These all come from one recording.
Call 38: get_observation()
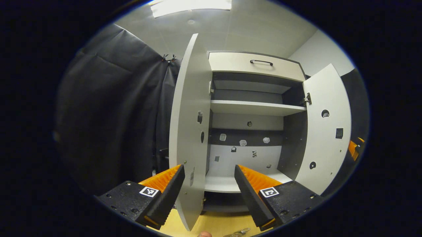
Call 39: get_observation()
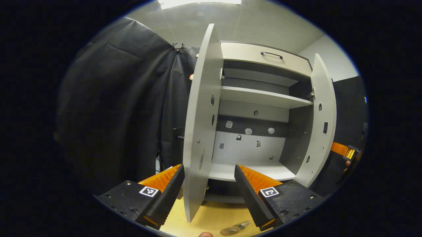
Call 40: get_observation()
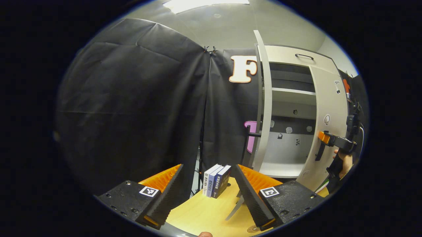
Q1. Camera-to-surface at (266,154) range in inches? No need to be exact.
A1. 24

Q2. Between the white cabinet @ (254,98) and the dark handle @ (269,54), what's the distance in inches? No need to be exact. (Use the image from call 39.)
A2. 11

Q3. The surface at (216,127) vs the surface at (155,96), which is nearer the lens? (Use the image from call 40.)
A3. surface at (155,96)

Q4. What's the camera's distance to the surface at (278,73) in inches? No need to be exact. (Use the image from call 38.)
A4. 14

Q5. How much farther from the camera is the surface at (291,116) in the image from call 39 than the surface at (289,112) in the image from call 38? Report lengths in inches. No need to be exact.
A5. 3

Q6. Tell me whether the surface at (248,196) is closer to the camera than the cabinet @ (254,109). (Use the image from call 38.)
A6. yes

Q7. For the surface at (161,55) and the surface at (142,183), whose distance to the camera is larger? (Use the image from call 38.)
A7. surface at (161,55)

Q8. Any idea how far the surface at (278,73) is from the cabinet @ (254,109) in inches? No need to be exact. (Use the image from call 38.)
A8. 9

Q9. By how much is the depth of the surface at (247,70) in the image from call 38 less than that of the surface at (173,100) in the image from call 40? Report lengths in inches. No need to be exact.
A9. 6

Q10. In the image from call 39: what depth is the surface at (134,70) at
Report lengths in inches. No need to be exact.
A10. 16

